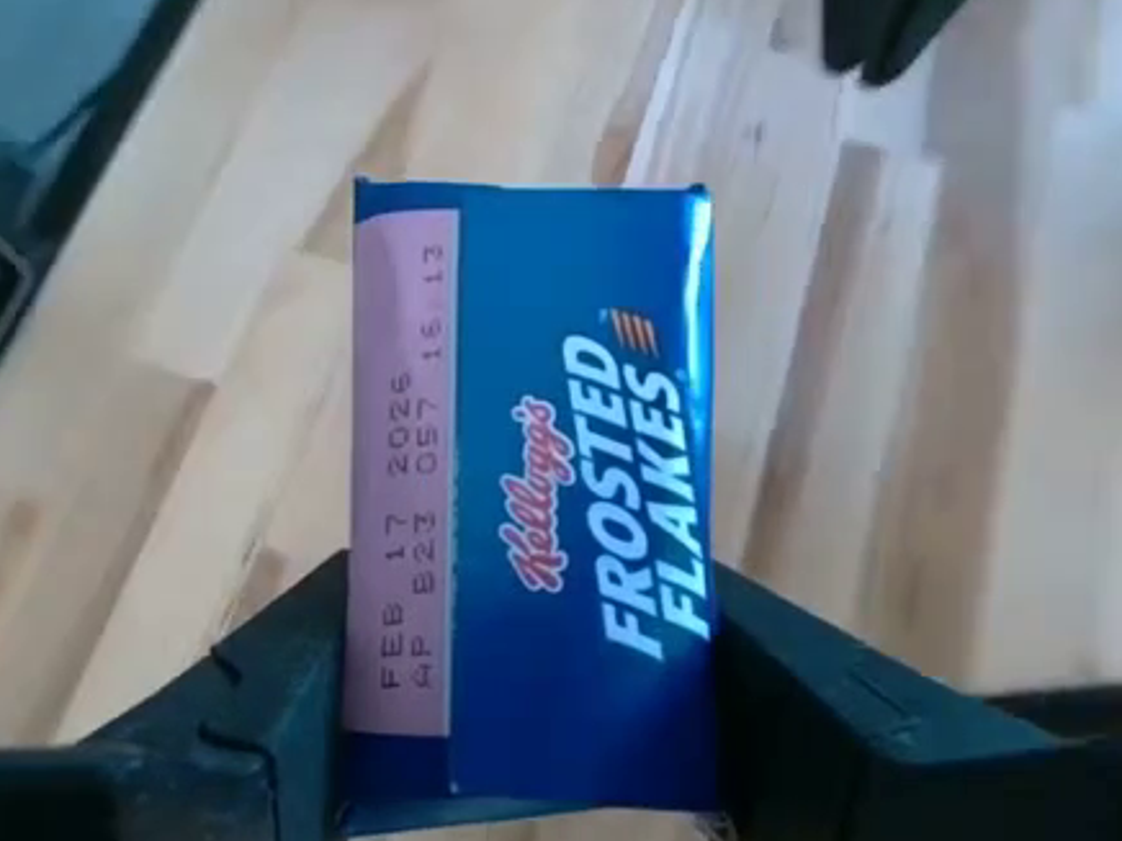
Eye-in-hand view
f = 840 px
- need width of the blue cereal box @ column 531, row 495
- It's about 3.6 cm across.
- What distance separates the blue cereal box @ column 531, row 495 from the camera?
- That's 8.4 cm.
